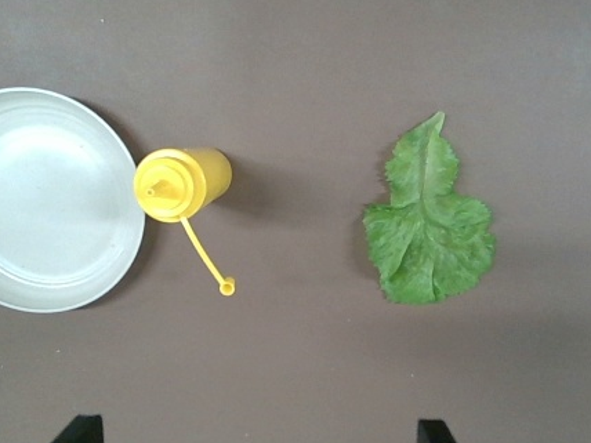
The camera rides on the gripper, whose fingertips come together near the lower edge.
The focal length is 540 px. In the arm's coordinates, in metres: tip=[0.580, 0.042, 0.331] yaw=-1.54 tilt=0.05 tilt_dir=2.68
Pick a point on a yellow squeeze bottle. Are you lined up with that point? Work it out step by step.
Yellow squeeze bottle: at (176, 180)
Going straight down, the gripper lands at: (293, 243)
Error right in the picture ≈ -0.068 m
Error up in the picture ≈ 0.068 m
Picture right, in the arm's axes = (cos(yaw), sin(yaw)) = (cos(-1.54), sin(-1.54)) = (0.031, -1.000)
Picture up, in the arm's axes = (-sin(yaw), cos(yaw)) = (1.000, 0.031)
Move = error right × picture right + error up × picture up = -0.068 × (0.031, -1.000) + 0.068 × (1.000, 0.031) = (0.066, 0.070) m
New position = tip + move = (0.580, 0.042) + (0.066, 0.070) = (0.646, 0.112) m
Distance to move = √(0.066² + 0.070²) = 0.096 m
Lined up (within 0.02 m)? 0.096 ≥ 0.02, so no
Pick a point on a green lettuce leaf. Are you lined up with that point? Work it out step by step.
Green lettuce leaf: at (430, 240)
Going straight down, the gripper lands at: (293, 243)
Error right in the picture ≈ 0.121 m
Error up in the picture ≈ 0.003 m
Picture right, in the arm's axes = (cos(yaw), sin(yaw)) = (cos(-1.54), sin(-1.54)) = (0.031, -1.000)
Picture up, in the arm's axes = (-sin(yaw), cos(yaw)) = (1.000, 0.031)
Move = error right × picture right + error up × picture up = 0.121 × (0.031, -1.000) + 0.003 × (1.000, 0.031) = (0.007, -0.121) m
New position = tip + move = (0.580, 0.042) + (0.007, -0.121) = (0.587, -0.079) m
Distance to move = √(0.007² + (-0.121)²) = 0.121 m
Lined up (within 0.02 m)? 0.121 ≥ 0.02, so no
